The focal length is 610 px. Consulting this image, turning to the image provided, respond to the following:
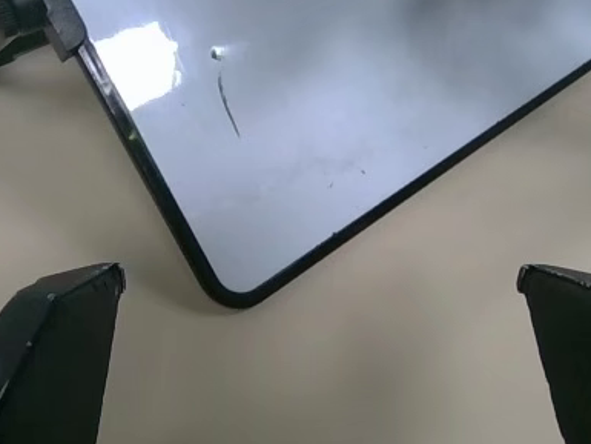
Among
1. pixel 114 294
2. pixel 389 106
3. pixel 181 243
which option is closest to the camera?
pixel 114 294

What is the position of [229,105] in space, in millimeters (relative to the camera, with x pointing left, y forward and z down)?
(20, 184, -35)

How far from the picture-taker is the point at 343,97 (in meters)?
0.21

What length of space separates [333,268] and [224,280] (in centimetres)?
3.9

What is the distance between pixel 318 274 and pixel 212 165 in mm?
49

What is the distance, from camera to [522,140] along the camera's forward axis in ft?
0.83

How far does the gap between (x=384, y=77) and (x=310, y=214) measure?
0.197ft

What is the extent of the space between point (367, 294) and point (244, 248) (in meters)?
0.04

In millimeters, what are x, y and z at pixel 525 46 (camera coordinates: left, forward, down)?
(-98, 261, -74)

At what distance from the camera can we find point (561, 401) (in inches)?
3.61

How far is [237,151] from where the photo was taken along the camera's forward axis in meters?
0.18

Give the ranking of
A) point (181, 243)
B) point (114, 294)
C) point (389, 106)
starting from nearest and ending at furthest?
1. point (114, 294)
2. point (181, 243)
3. point (389, 106)

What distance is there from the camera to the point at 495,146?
248 mm

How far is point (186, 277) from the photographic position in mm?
189

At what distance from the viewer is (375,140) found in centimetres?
21.2

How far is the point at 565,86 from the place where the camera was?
0.27 m

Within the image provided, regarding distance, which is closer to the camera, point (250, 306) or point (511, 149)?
point (250, 306)

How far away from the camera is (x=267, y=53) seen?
0.19 m

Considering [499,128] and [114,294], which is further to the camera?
[499,128]

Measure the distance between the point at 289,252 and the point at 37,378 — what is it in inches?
4.95

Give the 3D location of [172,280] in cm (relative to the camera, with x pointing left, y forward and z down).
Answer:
(3.8, 18.8, 1.8)

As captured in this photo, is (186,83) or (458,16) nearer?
(186,83)

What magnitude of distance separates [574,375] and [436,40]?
171 millimetres
